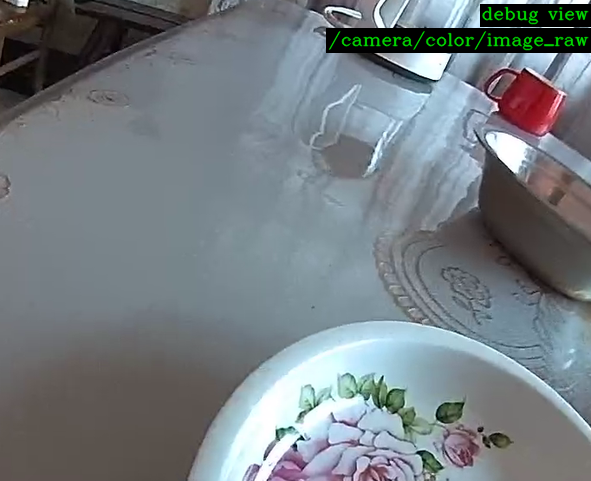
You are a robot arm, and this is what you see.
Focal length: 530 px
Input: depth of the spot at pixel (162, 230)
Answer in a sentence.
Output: The camera sees the spot at pixel (162, 230) at a depth of 20.3cm.
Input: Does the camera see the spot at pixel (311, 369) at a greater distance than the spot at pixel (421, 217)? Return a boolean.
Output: false
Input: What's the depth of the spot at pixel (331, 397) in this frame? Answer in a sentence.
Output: The spot at pixel (331, 397) lies at roughly 13.7cm from the camera.
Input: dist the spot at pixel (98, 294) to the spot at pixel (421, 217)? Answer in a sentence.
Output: The distance from the spot at pixel (98, 294) to the spot at pixel (421, 217) is 20.0cm.
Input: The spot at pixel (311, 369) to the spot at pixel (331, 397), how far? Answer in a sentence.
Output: The straight-line distance between the spot at pixel (311, 369) and the spot at pixel (331, 397) is 1.3cm.
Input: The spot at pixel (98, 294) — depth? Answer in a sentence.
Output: The spot at pixel (98, 294) has a depth from the camera of 16.4cm.
